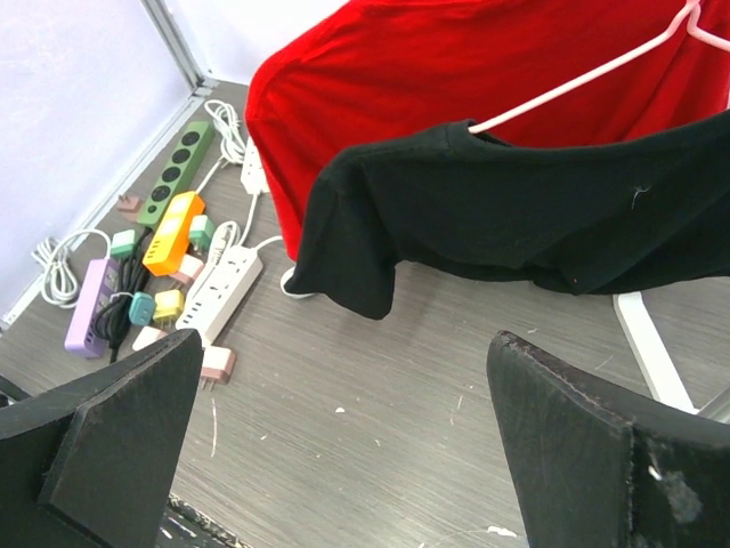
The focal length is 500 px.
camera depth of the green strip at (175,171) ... 89.5 centimeters.
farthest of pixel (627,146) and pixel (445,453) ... Pixel (445,453).
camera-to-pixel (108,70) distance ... 92.2 centimeters.
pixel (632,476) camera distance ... 7.3 centimeters.
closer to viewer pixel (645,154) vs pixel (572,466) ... Pixel (572,466).
